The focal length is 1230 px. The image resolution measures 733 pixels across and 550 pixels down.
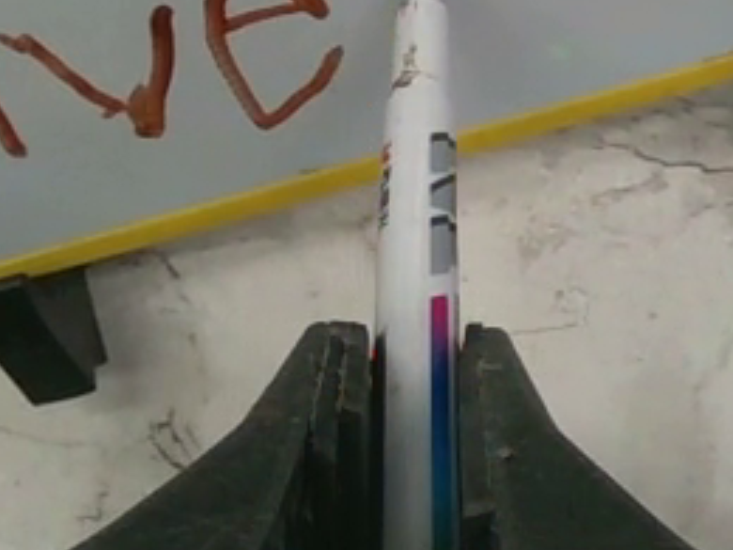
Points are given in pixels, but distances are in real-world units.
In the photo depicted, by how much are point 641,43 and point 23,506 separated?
0.15 metres

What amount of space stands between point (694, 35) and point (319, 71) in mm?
66

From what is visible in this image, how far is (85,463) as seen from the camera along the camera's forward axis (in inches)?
10.04

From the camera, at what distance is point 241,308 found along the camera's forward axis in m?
0.25

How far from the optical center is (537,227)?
0.25m

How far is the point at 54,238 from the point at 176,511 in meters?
0.14

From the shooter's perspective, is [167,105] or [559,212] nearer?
[167,105]

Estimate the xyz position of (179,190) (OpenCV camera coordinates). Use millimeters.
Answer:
(-33, -15, 222)

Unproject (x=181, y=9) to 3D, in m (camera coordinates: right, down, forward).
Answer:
(-0.029, -0.042, 0.193)

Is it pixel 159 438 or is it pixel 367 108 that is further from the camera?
pixel 159 438

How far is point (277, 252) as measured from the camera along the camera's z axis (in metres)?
0.25

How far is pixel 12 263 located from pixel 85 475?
0.164 ft

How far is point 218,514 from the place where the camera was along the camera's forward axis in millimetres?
91

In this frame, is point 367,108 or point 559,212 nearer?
point 367,108

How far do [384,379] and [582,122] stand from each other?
0.409 ft

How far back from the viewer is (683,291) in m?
0.24

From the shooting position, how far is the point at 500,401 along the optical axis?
116 millimetres

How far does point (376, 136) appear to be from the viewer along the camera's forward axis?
21.8 centimetres

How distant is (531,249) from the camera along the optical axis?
0.25 meters

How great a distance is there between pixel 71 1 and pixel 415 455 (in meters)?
0.10

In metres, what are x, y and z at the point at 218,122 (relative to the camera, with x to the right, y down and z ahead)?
(-0.025, -0.026, 0.211)
